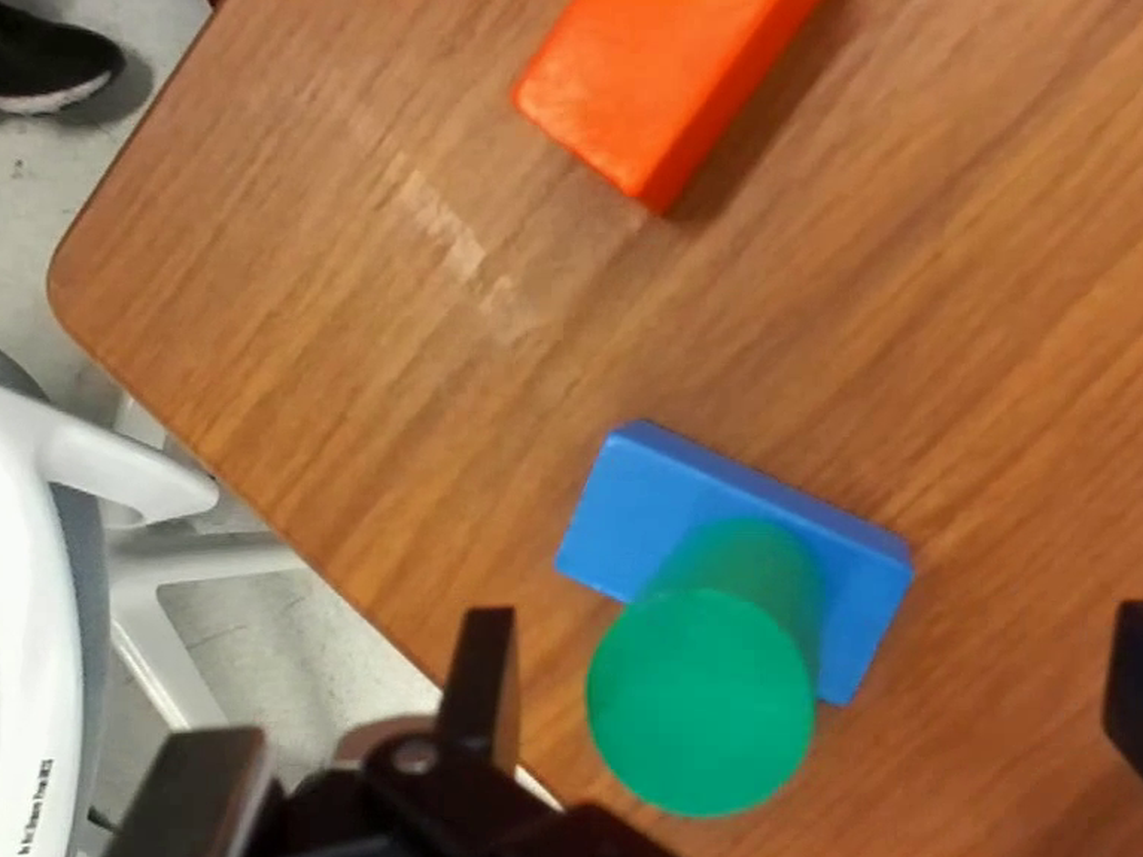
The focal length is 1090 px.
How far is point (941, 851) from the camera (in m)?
0.22
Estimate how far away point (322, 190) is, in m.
0.23
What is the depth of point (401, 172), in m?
0.22
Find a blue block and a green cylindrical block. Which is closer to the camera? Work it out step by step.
Blue block: pixel (665, 486), depth ≈ 19.2 cm
Green cylindrical block: pixel (711, 643), depth ≈ 15.1 cm
Compare the depths: 15.1 < 19.2
Closer: green cylindrical block
